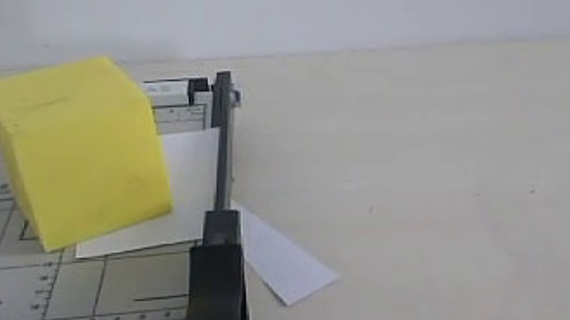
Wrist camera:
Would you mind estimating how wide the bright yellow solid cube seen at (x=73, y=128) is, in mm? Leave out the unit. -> 66
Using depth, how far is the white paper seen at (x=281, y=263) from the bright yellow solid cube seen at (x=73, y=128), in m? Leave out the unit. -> 0.125
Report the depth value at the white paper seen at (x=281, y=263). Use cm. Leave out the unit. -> 44.6
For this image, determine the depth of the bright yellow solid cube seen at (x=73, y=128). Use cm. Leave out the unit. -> 37.0
